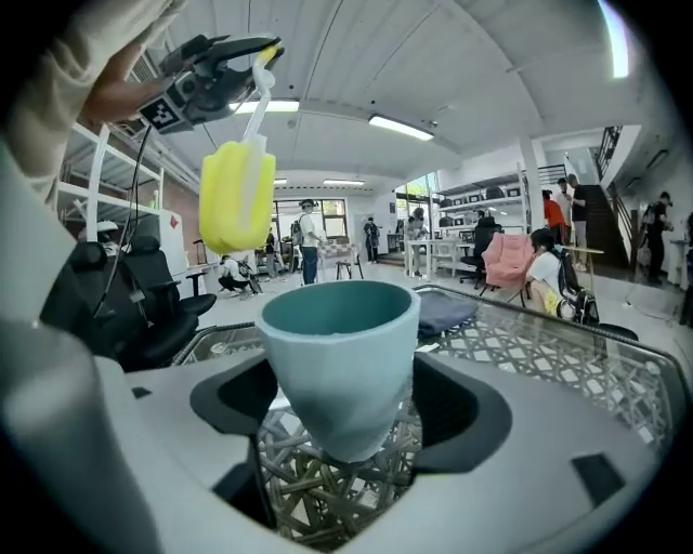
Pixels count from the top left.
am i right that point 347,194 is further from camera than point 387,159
yes
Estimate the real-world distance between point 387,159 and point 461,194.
1.96 m
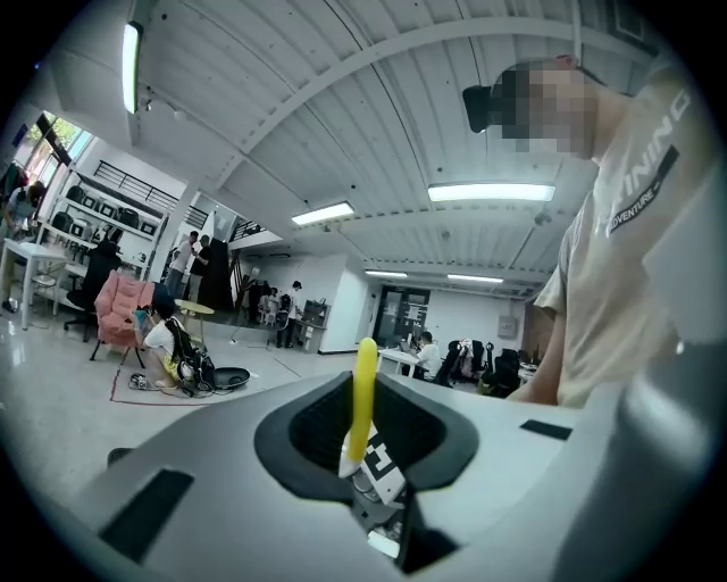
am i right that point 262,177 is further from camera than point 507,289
no
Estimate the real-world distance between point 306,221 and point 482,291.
5.00 m
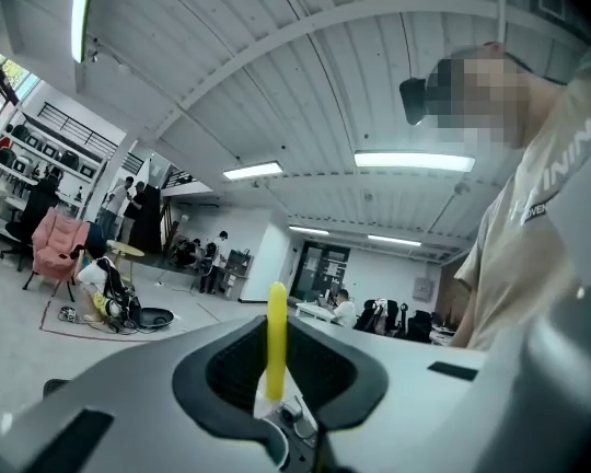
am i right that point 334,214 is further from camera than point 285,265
no
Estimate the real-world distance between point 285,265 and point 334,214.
2.53 m
